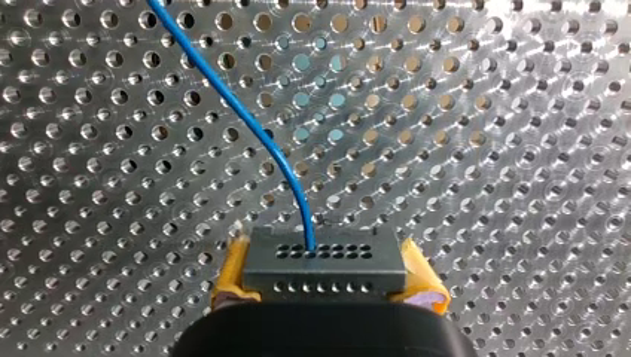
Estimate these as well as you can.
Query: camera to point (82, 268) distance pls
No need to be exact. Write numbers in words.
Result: thirty-two centimetres
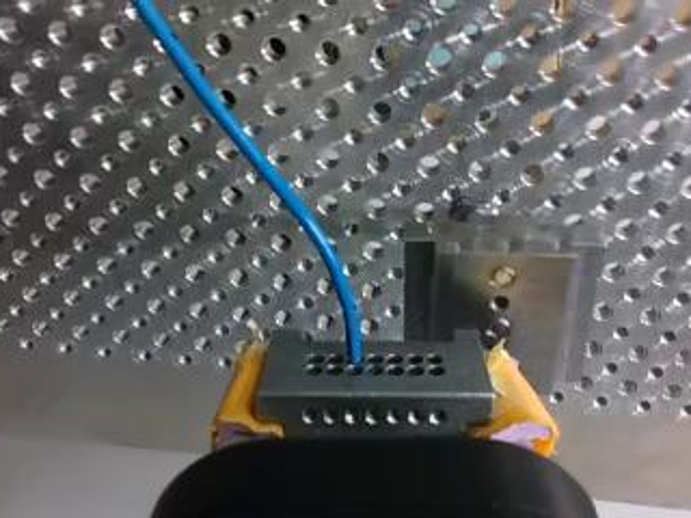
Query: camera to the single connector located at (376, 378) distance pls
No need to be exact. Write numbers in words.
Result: twelve centimetres
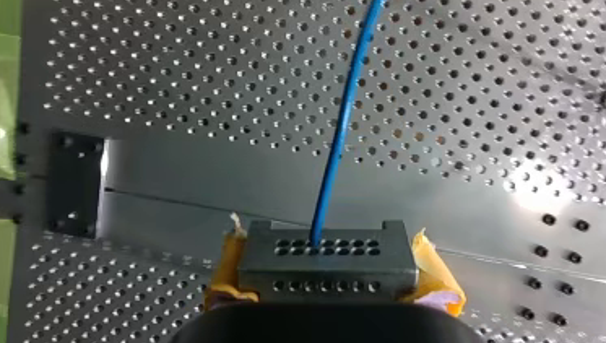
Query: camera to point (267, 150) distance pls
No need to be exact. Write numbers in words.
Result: forty-six centimetres
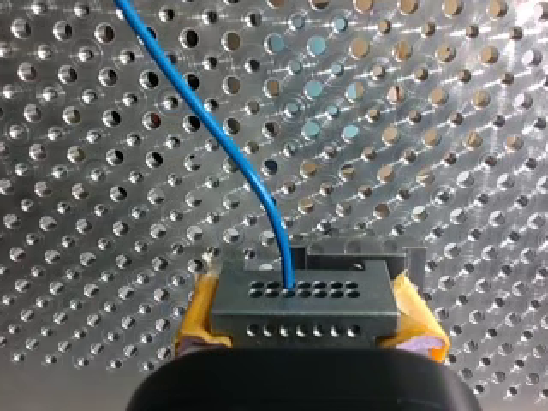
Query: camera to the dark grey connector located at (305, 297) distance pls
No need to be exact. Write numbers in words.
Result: twelve centimetres
